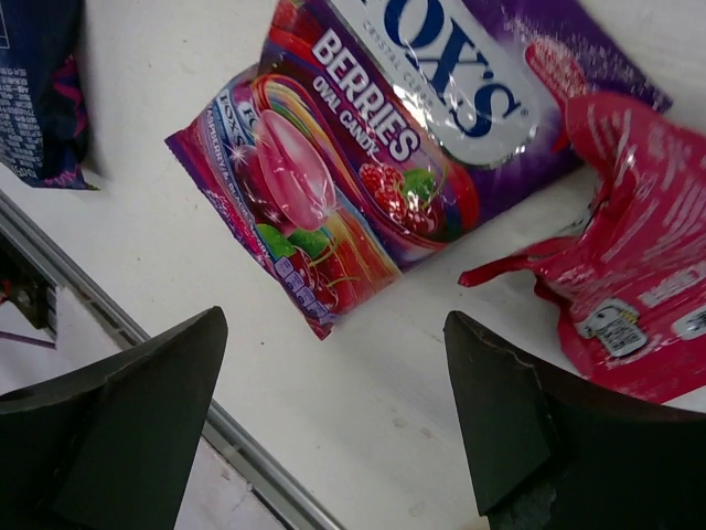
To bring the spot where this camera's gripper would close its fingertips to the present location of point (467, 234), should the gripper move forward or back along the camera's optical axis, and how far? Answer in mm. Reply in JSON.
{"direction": "forward", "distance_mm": 27}

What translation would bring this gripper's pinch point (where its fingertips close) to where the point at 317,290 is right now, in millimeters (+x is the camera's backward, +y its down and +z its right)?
(-47, -8, -10)

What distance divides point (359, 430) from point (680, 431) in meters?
0.212

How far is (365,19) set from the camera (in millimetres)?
148

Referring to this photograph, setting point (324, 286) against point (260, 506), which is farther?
point (260, 506)

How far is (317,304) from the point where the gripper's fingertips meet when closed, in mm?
52

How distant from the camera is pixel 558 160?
140 mm

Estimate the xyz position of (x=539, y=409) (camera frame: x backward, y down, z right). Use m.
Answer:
(-0.076, 0.024, 0.033)

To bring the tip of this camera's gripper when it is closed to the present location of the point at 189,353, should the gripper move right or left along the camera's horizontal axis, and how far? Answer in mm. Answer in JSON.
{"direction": "left", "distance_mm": 38}

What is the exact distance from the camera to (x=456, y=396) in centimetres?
13.7

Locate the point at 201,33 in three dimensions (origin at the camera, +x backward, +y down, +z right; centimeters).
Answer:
(-23.0, -12.8, -8.2)

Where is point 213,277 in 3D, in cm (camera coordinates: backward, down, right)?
(-28.0, 0.4, -9.1)

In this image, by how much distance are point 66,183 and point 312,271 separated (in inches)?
8.73

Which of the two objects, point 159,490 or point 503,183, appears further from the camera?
point 503,183

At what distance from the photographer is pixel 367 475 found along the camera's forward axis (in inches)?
9.72

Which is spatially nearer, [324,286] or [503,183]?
[503,183]

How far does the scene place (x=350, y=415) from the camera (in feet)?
0.795

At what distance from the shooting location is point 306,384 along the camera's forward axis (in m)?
0.257

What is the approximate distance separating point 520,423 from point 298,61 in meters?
0.143

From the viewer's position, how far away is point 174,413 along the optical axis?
0.108 metres

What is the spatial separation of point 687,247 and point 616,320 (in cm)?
4.2

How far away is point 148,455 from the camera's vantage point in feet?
0.308

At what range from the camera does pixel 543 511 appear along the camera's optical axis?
0.076 m

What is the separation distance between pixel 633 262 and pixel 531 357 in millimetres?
46

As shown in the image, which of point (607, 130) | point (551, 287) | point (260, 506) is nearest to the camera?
point (607, 130)

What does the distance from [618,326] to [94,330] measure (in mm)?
425

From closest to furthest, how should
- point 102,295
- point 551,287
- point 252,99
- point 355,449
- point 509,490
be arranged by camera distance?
1. point 509,490
2. point 551,287
3. point 252,99
4. point 355,449
5. point 102,295
